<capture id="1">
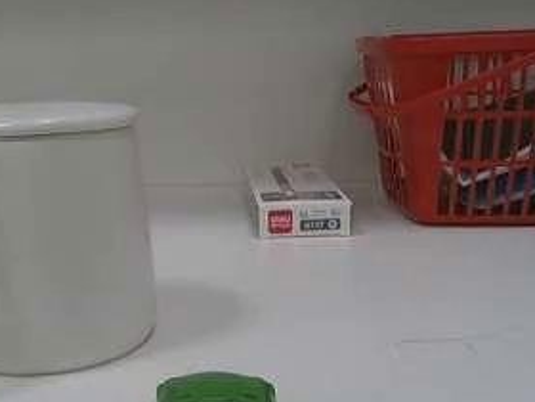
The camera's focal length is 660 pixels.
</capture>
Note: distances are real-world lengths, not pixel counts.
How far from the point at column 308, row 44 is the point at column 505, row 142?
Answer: About 20.1 cm.
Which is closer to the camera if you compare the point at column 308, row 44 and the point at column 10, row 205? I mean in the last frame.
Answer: The point at column 10, row 205.
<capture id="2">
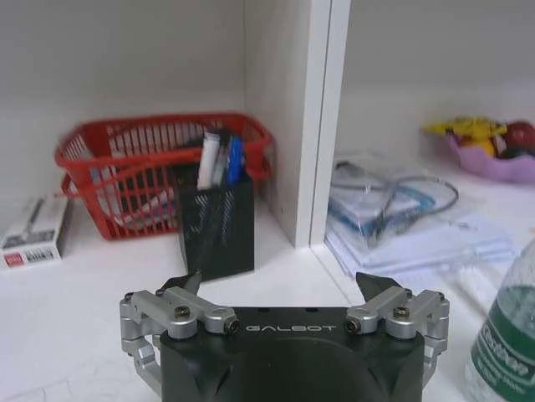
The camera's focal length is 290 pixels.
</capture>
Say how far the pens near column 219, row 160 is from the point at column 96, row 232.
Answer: About 19.8 cm.
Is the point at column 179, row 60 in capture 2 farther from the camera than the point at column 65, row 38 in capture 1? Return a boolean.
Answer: False
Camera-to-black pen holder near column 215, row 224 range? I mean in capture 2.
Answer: About 28.0 cm.
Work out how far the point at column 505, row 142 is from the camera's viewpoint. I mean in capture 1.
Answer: About 46.6 cm.
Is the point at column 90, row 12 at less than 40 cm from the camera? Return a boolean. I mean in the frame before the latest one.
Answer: False
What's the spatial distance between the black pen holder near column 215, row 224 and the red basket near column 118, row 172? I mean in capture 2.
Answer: About 13.4 cm.
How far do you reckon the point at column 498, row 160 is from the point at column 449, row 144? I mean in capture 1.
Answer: About 3.3 cm.
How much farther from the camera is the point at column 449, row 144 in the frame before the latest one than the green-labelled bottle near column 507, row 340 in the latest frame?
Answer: 29.6 cm.
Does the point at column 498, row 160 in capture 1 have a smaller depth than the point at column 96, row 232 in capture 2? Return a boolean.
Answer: False
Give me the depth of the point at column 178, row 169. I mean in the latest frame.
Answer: About 32.0 cm.
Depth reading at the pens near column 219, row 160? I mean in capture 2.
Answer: About 30.9 cm.
